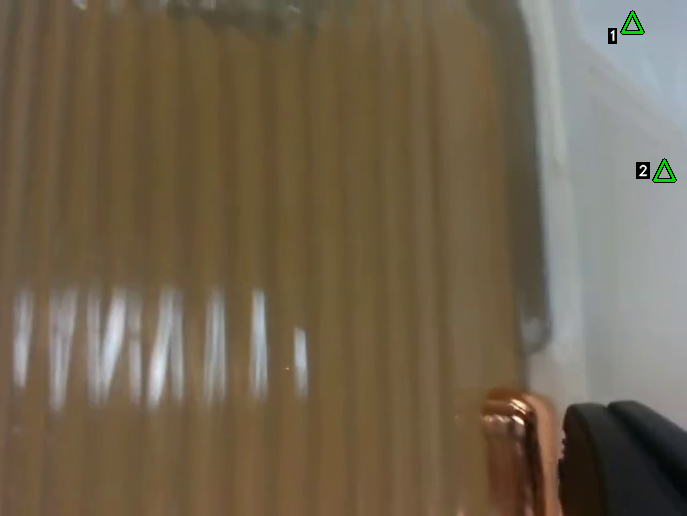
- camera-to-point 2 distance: 268 millimeters
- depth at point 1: 285 millimeters
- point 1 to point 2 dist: 69 millimeters
